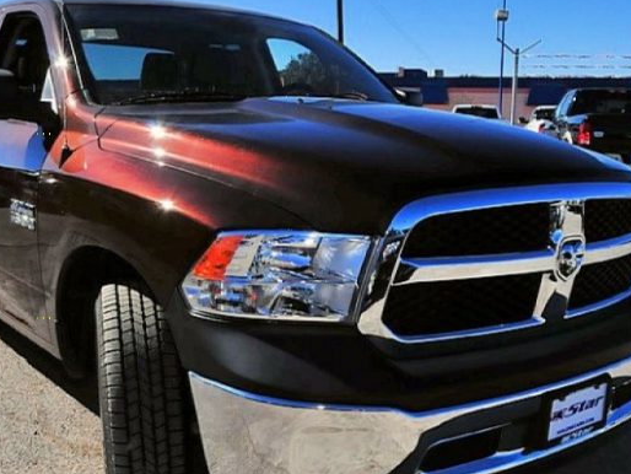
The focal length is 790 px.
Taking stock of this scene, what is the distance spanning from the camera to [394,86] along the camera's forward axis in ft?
13.7

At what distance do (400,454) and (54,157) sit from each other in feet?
5.48

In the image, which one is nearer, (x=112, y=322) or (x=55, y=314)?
(x=112, y=322)

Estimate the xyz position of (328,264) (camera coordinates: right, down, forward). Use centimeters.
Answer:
(3, 7, 197)

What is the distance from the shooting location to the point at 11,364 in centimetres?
407

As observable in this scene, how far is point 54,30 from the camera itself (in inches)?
125

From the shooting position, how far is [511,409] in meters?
2.09

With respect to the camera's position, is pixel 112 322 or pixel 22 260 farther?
pixel 22 260

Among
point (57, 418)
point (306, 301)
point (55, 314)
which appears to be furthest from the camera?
point (57, 418)

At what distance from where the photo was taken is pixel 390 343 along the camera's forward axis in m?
2.00

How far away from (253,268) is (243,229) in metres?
0.10

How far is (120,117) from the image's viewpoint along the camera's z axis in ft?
8.81

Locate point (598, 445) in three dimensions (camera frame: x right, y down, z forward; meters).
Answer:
(0.87, 0.64, 2.45)

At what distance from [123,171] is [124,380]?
646mm

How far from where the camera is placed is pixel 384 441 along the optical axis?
6.35ft

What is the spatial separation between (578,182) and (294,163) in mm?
857

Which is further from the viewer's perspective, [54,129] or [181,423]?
[54,129]

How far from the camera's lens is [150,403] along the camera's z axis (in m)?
2.25

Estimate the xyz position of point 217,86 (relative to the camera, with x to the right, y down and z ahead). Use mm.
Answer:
(-401, -617, 3249)

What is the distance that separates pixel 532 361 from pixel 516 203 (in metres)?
0.43

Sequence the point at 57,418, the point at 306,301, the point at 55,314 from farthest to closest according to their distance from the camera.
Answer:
the point at 57,418, the point at 55,314, the point at 306,301

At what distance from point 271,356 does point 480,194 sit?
2.29 feet

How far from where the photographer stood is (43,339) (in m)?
3.00
